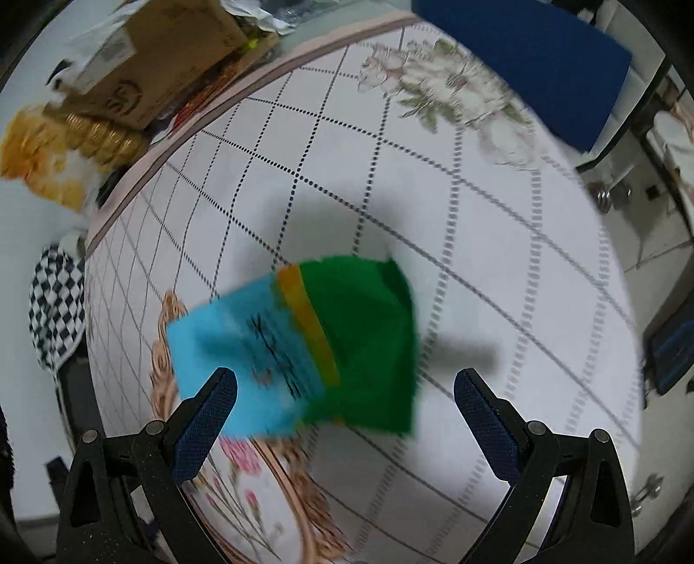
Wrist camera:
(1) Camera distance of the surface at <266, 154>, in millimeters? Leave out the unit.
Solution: 195
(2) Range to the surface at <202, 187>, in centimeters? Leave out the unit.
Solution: 21.7
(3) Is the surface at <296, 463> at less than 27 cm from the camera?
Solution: Yep.
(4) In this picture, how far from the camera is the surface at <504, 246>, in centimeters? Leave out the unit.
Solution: 13.4
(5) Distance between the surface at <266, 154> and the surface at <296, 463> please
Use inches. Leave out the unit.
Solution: 9.5
